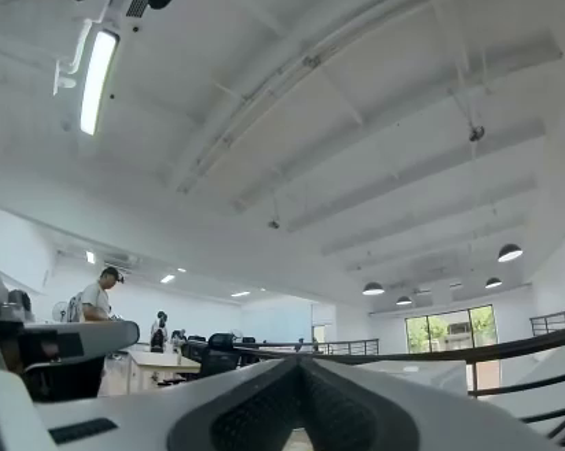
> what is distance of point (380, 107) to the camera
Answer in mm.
Point (380, 107) sits about 2294 millimetres away.
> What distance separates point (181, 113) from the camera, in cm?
Looks like 238.8 centimetres.
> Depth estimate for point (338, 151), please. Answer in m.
About 2.755 metres from the camera.
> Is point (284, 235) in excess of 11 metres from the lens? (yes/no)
no
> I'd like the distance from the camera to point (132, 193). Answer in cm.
The camera is 340.4 centimetres from point (132, 193).
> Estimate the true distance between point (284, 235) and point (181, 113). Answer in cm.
Somewhere around 361.1 centimetres.
